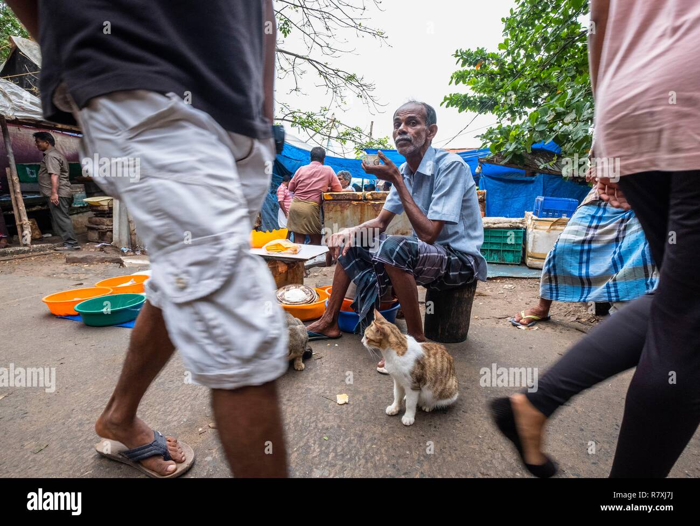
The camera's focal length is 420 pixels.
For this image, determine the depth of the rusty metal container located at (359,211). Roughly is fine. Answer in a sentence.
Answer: The range from the camera to the rusty metal container located at (359,211) is 124 in.
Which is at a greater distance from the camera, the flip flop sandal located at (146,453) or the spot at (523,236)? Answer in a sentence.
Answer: Looking at the flip flop sandal located at (146,453) and the spot at (523,236), the one further back is the spot at (523,236).
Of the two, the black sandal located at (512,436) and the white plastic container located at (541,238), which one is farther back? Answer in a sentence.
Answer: Of the black sandal located at (512,436) and the white plastic container located at (541,238), the one sitting further away is the white plastic container.
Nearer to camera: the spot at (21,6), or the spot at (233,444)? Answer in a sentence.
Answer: Of the spot at (233,444) and the spot at (21,6), the one nearer the lens is the spot at (233,444).
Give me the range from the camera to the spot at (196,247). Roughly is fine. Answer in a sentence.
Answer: The spot at (196,247) has a depth from the camera of 27 in.
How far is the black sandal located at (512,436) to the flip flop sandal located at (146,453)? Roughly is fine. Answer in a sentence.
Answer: As the crow flies, the black sandal located at (512,436) to the flip flop sandal located at (146,453) is 31 in.
